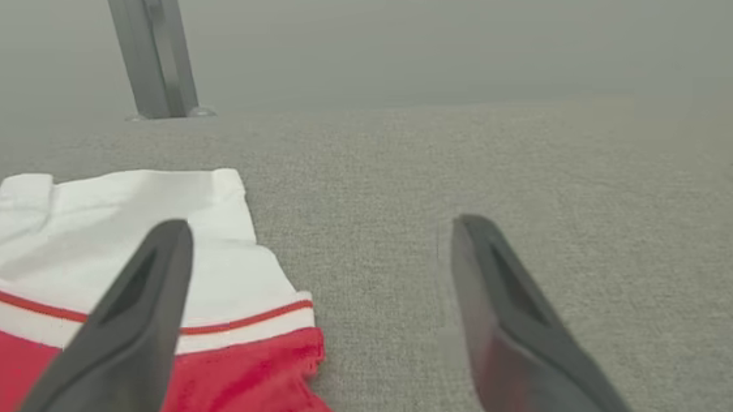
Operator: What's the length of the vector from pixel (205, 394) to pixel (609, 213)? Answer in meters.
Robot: About 0.204 m
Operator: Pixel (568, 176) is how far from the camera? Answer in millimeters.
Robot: About 341 mm
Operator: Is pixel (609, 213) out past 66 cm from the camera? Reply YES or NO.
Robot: NO
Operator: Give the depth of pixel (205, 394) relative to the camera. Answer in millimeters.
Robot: About 210 mm
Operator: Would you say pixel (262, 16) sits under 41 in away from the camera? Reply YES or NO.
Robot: YES
